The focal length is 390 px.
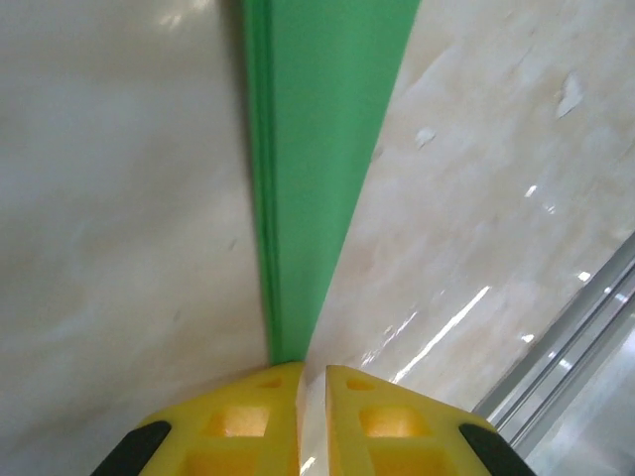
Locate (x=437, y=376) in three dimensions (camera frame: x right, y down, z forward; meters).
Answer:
(0.043, 0.046, 0.132)

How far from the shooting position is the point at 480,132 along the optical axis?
10.1cm

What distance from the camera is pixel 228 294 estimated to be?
0.076m

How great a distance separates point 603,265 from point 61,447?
0.724ft

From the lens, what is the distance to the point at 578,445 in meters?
0.280

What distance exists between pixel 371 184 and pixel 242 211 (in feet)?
0.100

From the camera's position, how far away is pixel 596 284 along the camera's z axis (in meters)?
0.189

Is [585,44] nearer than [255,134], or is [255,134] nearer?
[255,134]

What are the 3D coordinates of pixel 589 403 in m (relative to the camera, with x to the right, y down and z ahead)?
(0.186, 0.108, 0.257)

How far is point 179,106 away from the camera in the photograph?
5.9cm

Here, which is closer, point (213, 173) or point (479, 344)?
point (213, 173)

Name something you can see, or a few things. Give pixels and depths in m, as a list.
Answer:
- green paper [317,149]: 0.073 m

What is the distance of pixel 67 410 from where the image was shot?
0.216ft

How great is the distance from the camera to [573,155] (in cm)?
13.3

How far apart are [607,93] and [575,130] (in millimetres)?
19

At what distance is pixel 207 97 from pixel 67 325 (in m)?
0.042

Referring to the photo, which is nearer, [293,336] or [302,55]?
[302,55]

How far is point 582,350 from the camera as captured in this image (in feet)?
0.695
